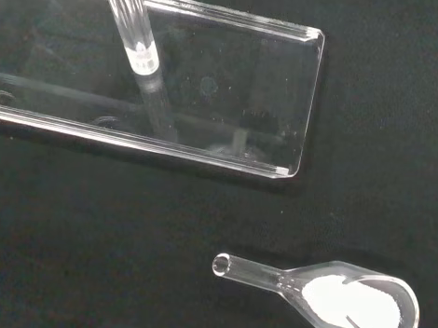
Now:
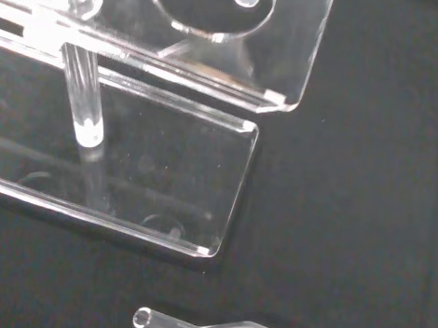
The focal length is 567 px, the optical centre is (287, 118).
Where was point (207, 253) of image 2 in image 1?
[287, 173]
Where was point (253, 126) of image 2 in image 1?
[318, 32]
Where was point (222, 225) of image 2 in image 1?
[298, 140]
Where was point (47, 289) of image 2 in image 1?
[125, 225]
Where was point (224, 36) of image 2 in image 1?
out of view
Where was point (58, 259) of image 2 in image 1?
[132, 194]
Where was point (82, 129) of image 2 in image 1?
[135, 55]
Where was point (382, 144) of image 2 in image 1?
out of view
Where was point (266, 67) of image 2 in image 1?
out of view
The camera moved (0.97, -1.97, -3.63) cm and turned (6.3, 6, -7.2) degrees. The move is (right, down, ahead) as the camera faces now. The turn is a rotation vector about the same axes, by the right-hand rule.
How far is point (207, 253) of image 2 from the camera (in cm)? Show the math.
Same point in image 1: (287, 173)
Lens distortion: small
Corrected for the turn = (287, 173) rotated by (-6.3, -6, 7.2) degrees = (216, 233)
Parallax in y = 233 − 253 = -20 px
Pixels from centre = 233 − 118 = 115 px
Depth = (focal length × move down − pixels from centre × move ahead) / parallax = (567 × (-1.97) − 115 × (-3.63)) / (-20) = (-1116.99 − (-417.45)) / (-20) = -699.54 / (-20) = 35.0 cm
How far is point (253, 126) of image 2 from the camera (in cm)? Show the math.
Same point in image 1: (318, 32)
Lens distortion: small
Corrected for the turn = (318, 32) rotated by (-6.3, -6, 7.2) degrees = (265, 96)
Parallax in y = 96 − 126 = -30 px
Pixels from centre = 96 − 118 = -22 px
Depth = (focal length × move down − pixels from centre × move ahead) / parallax = (567 × (-1.97) − (-22) × (-3.63)) / (-30) = (-1116.99 − 79.86) / (-30) = -1196.85 / (-30) = 39.9 cm
